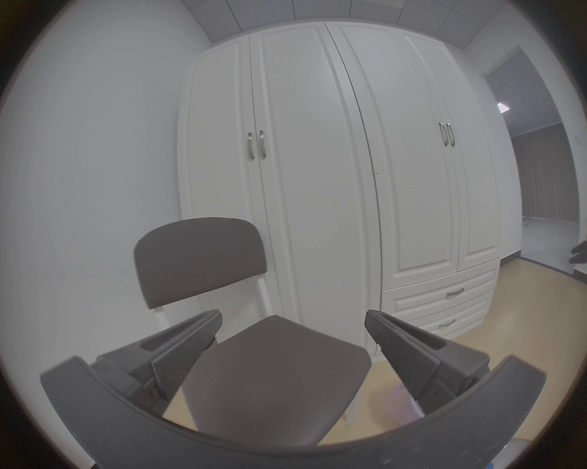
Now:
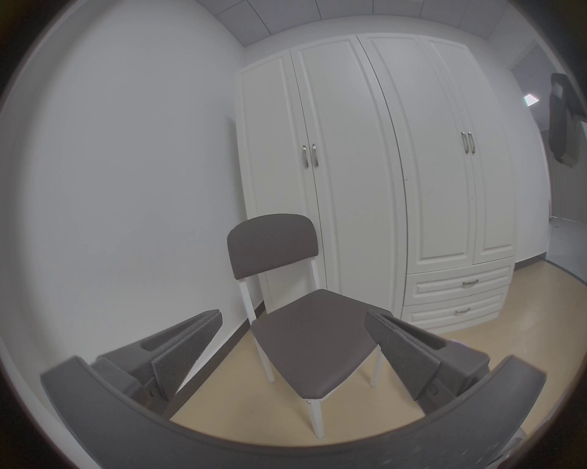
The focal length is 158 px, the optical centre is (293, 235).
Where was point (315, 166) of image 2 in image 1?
[263, 157]
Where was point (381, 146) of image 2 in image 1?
[345, 133]
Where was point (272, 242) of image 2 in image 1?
[196, 257]
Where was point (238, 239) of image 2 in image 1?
[150, 252]
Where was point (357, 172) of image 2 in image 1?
[315, 164]
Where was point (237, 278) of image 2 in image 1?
[150, 306]
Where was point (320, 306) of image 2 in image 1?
[268, 342]
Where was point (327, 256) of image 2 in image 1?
[281, 272]
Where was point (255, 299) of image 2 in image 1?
hidden
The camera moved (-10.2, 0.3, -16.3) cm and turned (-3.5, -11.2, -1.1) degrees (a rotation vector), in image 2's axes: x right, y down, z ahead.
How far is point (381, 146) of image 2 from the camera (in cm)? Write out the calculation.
Match in image 1: (345, 133)
Lens distortion: too large to triangulate
Depth ≈ 58.5 cm
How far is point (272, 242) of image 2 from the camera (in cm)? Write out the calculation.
Match in image 1: (196, 257)
Lens distortion: too large to triangulate
Depth ≈ 59.2 cm
